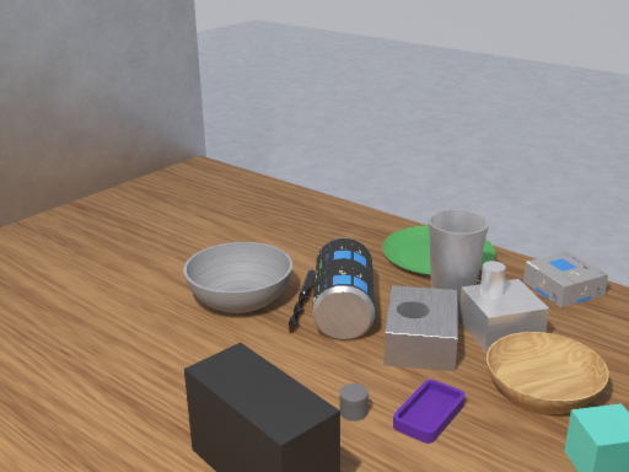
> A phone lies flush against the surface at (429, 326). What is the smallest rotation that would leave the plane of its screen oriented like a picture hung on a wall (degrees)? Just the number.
90
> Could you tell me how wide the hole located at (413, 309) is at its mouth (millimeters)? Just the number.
34
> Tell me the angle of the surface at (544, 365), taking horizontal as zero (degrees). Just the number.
0
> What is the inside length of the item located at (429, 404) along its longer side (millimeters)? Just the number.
64
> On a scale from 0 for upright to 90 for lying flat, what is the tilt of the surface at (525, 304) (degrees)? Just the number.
90
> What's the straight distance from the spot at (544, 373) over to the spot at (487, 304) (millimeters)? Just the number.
92
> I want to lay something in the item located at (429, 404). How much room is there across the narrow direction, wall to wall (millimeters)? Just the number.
33
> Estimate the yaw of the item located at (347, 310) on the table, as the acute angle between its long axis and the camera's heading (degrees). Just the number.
3
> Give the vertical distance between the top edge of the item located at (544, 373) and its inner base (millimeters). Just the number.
20
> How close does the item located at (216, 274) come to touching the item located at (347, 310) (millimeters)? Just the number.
27
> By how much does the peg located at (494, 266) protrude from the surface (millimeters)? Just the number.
34
